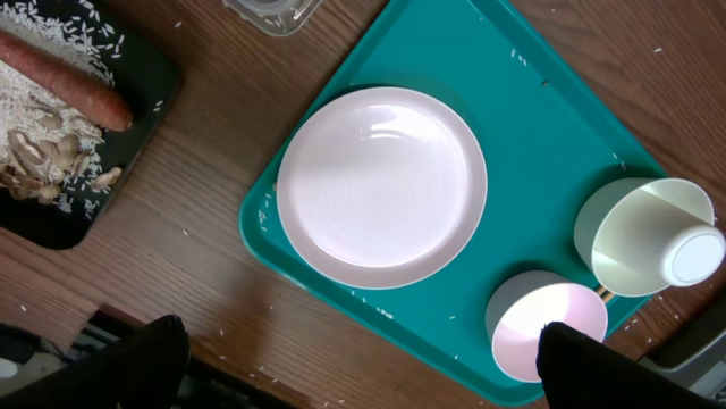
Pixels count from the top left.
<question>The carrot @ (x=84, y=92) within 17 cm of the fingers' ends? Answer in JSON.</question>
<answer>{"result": false}</answer>
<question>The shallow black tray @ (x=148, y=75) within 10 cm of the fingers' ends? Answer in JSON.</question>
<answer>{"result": false}</answer>
